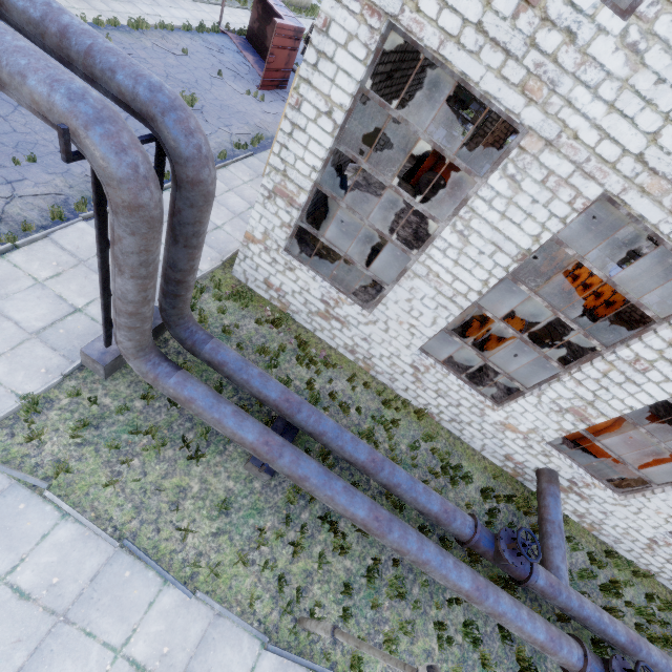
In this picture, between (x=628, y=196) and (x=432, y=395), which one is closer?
(x=628, y=196)

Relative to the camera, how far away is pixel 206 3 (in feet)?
73.3

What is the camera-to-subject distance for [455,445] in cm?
1040

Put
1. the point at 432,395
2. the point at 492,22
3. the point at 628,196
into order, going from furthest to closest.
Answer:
the point at 432,395
the point at 628,196
the point at 492,22

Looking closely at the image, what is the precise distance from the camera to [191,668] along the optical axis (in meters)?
5.21

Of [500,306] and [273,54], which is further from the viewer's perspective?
[273,54]

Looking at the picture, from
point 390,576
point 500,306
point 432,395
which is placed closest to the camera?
point 390,576

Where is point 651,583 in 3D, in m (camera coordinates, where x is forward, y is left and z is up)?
(10.95, -10.29, -8.06)

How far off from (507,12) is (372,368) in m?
7.94

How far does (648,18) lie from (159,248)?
7077mm

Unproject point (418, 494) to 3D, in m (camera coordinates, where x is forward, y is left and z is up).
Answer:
(7.37, -1.81, -3.46)

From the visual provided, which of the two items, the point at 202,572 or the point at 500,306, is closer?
the point at 202,572

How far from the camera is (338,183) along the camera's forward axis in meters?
12.1

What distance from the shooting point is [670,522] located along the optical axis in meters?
9.41

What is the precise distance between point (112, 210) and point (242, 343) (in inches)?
198

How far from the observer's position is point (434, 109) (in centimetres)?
2083

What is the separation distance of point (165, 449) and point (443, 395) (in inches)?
286

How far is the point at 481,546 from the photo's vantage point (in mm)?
7461

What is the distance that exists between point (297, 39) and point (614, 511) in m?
25.0

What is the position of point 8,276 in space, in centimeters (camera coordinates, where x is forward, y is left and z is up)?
(723, 704, 128)

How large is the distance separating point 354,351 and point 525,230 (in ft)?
17.8

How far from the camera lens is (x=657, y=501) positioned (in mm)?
9133

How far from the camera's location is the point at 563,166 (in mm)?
5598
